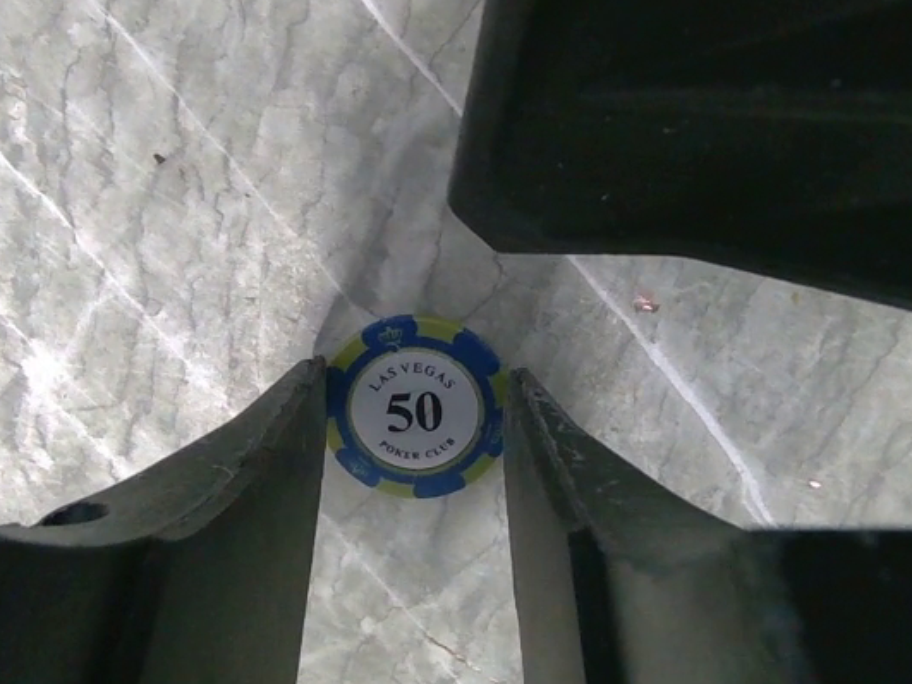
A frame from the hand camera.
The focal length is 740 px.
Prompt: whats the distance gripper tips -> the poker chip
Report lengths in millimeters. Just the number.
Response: 2

